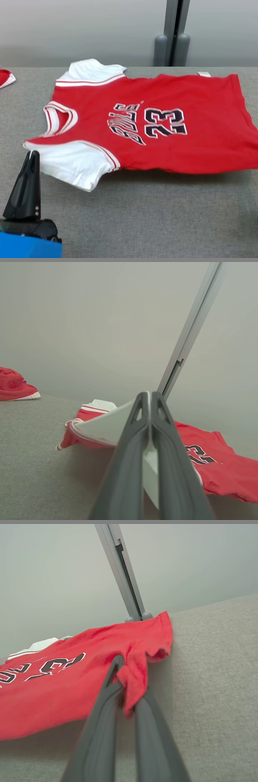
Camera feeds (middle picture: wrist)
depth reading for the surface at (20, 490)	24.9 centimeters
the surface at (108, 349) depth value	70.4 centimeters
the surface at (9, 276) camera depth	60.3 centimeters
viewer distance to the surface at (55, 443)	33.4 centimeters
additional distance the surface at (39, 322) beyond the surface at (52, 446)	33.9 centimeters
distance from the surface at (55, 443) to the surface at (108, 349)	45.4 centimeters
the surface at (234, 379) observed depth	75.1 centimeters
